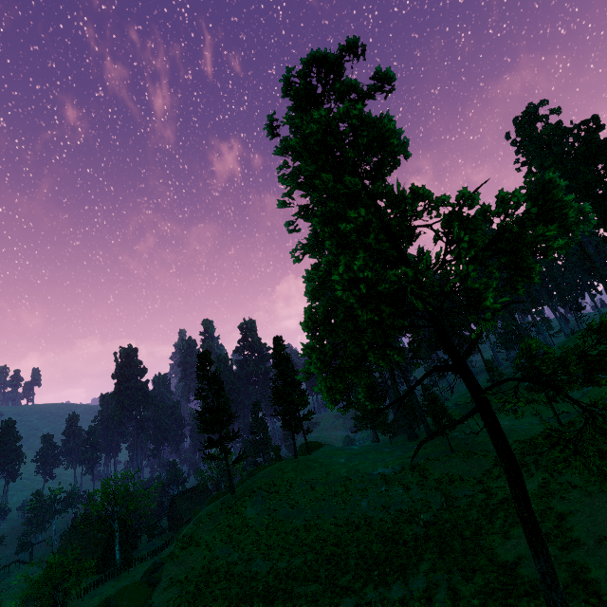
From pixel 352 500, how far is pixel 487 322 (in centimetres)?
3083

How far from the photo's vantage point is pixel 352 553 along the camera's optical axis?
23078 millimetres

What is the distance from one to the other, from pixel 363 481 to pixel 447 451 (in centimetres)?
975

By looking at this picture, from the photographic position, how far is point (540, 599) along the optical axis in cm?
1298

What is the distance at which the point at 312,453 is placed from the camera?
48.0m

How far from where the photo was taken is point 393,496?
28125 millimetres

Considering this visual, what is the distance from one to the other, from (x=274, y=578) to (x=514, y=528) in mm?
17395

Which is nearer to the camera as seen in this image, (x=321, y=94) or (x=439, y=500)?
(x=321, y=94)

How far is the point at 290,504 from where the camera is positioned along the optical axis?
30812 millimetres

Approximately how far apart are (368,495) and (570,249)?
66251mm

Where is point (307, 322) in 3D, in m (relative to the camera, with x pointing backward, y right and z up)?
(-7.77, 0.11, -0.50)

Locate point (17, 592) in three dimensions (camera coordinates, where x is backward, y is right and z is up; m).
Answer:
(-58.44, -55.06, -55.61)

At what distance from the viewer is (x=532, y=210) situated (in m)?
6.69

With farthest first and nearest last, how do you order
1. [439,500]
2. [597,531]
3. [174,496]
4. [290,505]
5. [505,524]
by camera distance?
[174,496] > [290,505] > [439,500] > [505,524] > [597,531]

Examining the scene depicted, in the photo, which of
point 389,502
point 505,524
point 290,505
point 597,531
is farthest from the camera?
point 290,505

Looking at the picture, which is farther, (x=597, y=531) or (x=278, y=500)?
(x=278, y=500)

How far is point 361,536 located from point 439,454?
13.3 metres

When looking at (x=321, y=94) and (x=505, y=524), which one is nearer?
(x=321, y=94)

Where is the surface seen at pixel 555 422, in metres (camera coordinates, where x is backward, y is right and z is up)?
(-36.22, 30.05, -14.20)

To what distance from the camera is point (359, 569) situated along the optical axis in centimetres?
2070

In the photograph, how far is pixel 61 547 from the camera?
61500 millimetres

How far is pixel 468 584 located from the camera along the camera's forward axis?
583 inches

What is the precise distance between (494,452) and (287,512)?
2101 centimetres
